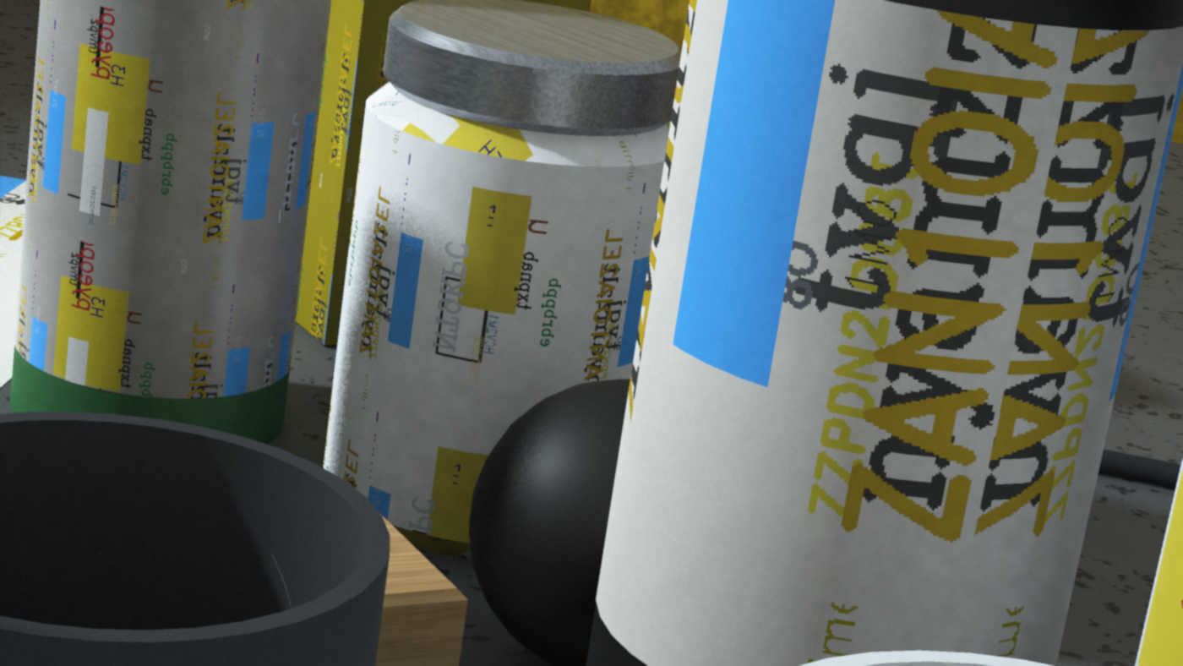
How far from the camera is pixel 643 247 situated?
0.507 m

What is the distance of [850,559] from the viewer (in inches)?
14.46

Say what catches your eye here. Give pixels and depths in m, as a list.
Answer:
- jar [491,241]: 0.493 m

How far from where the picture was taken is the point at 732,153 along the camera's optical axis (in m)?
0.363

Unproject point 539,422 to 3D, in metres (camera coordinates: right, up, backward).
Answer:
(-0.010, -0.016, -0.459)

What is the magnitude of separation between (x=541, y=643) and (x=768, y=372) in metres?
0.112

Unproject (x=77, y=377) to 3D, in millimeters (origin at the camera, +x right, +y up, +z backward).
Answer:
(-112, -10, -542)

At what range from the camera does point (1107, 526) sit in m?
0.594

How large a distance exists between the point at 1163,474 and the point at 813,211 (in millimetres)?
295

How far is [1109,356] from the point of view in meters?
0.375

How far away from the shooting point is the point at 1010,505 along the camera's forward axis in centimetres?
37.0

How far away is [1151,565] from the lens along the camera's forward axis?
573 mm

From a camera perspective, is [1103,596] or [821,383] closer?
[821,383]

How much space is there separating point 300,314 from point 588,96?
0.593 feet

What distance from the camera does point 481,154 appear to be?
489mm

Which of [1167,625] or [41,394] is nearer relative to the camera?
[1167,625]

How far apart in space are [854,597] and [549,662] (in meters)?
0.109
